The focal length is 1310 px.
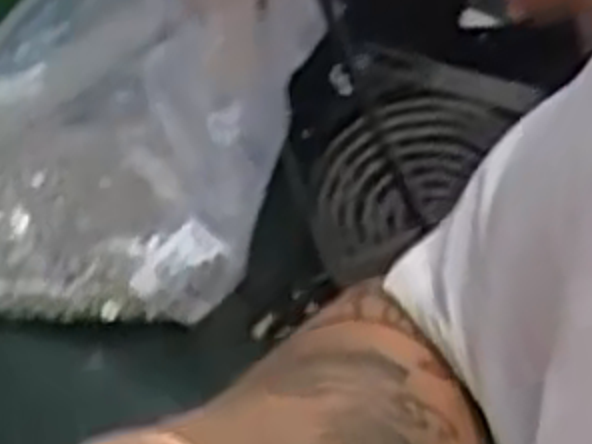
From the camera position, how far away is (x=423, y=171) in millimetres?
600

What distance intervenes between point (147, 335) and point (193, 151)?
4.05 inches

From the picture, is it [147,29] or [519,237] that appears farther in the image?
[147,29]

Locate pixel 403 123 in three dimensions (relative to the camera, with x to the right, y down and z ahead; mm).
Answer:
(47, -44, 595)

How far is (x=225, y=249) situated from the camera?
573mm

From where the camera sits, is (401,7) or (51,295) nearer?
(51,295)

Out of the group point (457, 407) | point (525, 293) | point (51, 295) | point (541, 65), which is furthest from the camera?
point (541, 65)

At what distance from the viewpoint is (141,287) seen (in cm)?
56.6

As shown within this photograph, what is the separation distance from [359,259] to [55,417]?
0.512 ft

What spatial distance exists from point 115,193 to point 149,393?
0.097 m

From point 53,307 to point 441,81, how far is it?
19.7 centimetres

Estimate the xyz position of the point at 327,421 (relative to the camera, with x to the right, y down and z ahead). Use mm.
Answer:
(7, 51, 345)

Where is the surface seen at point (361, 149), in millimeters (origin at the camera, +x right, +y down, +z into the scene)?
(29, -33, 601)

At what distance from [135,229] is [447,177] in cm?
14.1

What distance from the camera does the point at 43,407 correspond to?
570mm

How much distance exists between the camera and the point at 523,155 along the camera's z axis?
1.201ft

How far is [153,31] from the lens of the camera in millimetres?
716

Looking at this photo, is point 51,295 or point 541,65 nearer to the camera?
point 51,295

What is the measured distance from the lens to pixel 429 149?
59.6 cm

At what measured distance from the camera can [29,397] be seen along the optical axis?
0.566 meters

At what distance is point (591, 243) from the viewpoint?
1.021ft

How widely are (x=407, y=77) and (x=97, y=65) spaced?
187 millimetres

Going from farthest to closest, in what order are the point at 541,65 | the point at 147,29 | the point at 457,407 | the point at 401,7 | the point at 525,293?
the point at 541,65, the point at 401,7, the point at 147,29, the point at 457,407, the point at 525,293
